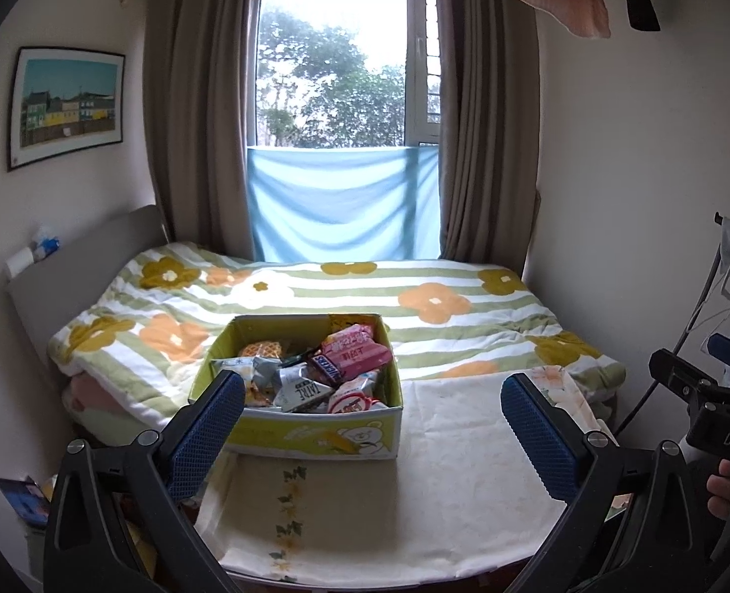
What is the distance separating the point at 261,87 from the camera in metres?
1.398

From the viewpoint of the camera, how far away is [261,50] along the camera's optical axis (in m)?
1.303

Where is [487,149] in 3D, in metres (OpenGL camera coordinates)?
(0.637, 0.763, -1.362)

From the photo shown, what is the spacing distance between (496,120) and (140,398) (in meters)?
1.900

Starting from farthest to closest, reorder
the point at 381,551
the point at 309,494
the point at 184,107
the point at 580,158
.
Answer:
the point at 184,107 → the point at 580,158 → the point at 309,494 → the point at 381,551

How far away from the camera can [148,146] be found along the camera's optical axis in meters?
1.216

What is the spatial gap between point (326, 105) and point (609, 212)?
1.511 metres

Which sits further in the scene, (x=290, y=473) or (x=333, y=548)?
(x=290, y=473)

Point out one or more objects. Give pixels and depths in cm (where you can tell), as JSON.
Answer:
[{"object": "cloth-covered table", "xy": [448, 480], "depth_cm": 38.0}, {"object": "yellow-green cardboard box", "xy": [319, 437], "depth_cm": 39.0}, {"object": "waffle pack", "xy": [263, 350]}, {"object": "pink packet", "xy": [356, 352], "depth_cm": 49.6}]

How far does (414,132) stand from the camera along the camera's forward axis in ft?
4.939

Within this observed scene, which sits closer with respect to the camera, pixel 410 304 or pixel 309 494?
pixel 309 494

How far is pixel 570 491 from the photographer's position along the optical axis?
5.9 centimetres

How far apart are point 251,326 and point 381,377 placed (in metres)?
0.294

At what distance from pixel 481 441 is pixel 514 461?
6.9 centimetres

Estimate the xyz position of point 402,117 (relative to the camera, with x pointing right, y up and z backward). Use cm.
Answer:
(20.5, 101.7, -150.8)

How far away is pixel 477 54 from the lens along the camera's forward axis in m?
1.125

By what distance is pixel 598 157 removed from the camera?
86.0cm

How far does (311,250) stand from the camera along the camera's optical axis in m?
1.678
